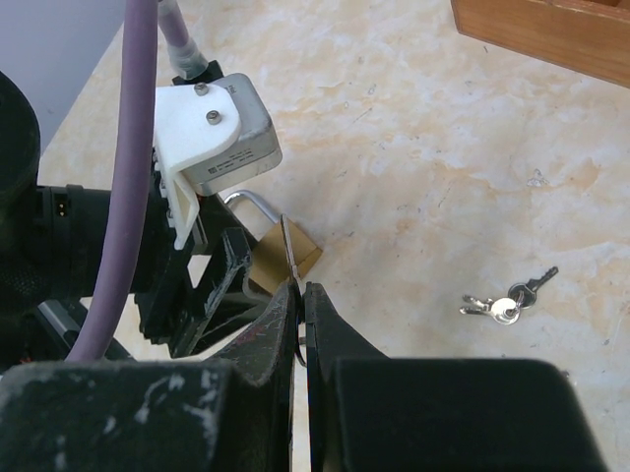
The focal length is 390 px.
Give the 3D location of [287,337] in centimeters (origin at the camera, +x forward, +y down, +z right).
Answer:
(9.3, 2.4, -0.7)

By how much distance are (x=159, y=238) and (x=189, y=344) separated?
2.74 inches

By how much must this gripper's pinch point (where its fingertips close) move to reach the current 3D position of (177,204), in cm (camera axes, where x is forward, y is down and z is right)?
(1.7, -3.5, -5.5)

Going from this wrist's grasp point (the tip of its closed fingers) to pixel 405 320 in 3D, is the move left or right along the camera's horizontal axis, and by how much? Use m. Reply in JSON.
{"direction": "right", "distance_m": 0.063}

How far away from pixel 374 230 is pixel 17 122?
0.217m

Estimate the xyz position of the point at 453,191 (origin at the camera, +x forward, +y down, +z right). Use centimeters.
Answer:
(26.6, -3.3, 9.6)

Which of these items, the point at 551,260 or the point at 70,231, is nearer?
the point at 70,231

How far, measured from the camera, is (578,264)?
21.7cm

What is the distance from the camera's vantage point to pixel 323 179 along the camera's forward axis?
0.321 m

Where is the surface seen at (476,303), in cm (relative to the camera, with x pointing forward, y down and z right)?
(23.5, 3.9, 9.9)

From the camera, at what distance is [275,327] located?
0.096 meters

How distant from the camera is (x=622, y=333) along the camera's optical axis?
198 millimetres

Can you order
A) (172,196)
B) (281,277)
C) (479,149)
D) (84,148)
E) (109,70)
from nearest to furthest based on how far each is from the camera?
1. (172,196)
2. (479,149)
3. (281,277)
4. (84,148)
5. (109,70)

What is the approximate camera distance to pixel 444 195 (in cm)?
26.7

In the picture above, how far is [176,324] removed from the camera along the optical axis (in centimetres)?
22.1

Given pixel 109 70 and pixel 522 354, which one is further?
pixel 109 70

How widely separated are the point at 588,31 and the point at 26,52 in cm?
71.7

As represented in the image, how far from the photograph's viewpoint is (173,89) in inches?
6.19

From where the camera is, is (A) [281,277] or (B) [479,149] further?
(A) [281,277]

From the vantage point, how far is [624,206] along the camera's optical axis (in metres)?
0.216

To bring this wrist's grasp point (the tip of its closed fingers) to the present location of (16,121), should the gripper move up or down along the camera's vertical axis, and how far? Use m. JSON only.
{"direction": "up", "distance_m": 0.055}

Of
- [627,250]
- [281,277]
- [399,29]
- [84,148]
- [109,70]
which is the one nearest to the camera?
[627,250]

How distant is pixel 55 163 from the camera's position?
0.558m

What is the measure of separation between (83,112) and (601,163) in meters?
0.636

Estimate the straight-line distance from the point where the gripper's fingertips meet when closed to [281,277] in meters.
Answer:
0.156

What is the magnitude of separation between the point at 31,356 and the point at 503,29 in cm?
53.6
